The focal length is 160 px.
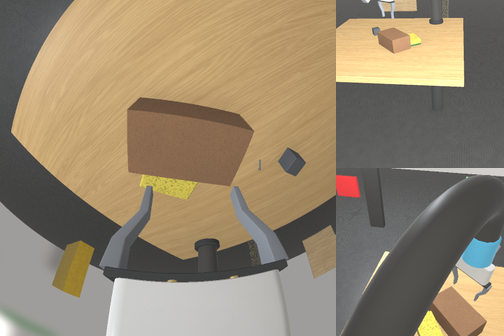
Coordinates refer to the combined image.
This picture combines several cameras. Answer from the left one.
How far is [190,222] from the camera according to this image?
1.423ft

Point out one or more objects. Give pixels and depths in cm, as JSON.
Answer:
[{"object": "box", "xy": [185, 141], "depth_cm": 20.2}, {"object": "cube", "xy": [291, 162], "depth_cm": 24.1}]

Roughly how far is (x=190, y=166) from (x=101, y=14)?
0.278m

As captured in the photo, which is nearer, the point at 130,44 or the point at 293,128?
the point at 130,44

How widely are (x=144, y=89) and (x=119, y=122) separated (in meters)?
0.074

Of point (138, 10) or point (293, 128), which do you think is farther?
point (293, 128)

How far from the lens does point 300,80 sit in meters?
0.178

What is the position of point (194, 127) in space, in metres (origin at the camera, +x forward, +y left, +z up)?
(0.188, -0.032, 0.050)

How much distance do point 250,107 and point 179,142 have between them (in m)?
0.141

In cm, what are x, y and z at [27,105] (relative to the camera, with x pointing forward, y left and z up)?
(24.1, 32.0, 14.0)

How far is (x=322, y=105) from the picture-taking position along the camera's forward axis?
0.626 ft

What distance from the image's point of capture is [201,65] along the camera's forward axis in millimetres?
196

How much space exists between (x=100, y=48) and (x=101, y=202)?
0.372 metres

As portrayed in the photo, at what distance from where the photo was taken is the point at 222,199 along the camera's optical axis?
1.197 ft

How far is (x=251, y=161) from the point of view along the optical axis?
29.0cm

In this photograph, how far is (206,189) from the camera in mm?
348

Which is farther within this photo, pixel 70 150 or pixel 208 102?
pixel 70 150

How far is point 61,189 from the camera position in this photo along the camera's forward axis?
154.6 centimetres
